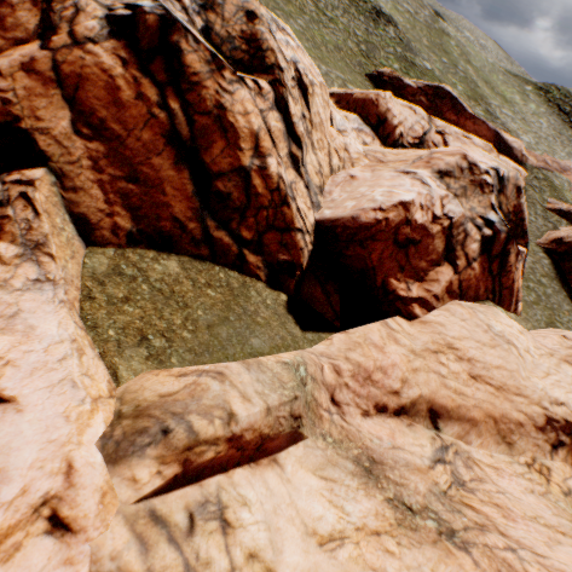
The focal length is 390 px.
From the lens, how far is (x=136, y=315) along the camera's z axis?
1348 centimetres

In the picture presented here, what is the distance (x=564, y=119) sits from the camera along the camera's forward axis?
188 feet

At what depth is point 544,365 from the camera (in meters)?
17.5

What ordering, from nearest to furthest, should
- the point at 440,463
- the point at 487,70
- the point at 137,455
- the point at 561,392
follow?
the point at 137,455
the point at 440,463
the point at 561,392
the point at 487,70

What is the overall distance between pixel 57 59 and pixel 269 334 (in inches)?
463

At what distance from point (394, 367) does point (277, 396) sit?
19.2 ft

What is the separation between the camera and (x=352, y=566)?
346 inches

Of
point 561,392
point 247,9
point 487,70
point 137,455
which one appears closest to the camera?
point 137,455

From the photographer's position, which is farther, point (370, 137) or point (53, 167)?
point (370, 137)

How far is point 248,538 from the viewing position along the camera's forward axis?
347 inches

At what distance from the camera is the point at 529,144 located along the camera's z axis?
44.4 meters

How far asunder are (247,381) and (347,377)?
15.4ft

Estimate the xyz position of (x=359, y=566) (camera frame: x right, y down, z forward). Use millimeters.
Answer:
(1829, 6970, 8824)

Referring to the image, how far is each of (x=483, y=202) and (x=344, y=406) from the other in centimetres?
1374

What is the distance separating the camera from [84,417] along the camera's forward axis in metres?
9.27

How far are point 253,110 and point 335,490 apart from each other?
574 inches

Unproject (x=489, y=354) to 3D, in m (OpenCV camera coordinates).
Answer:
(8.93, 3.06, 16.27)

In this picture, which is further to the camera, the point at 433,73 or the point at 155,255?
the point at 433,73

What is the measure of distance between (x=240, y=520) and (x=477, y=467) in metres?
8.79

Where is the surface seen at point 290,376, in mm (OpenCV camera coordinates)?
(177, 3031, 12513)

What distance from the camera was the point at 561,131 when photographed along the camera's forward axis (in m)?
53.8

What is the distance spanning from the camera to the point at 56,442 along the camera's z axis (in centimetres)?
846

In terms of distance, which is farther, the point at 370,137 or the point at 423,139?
the point at 423,139
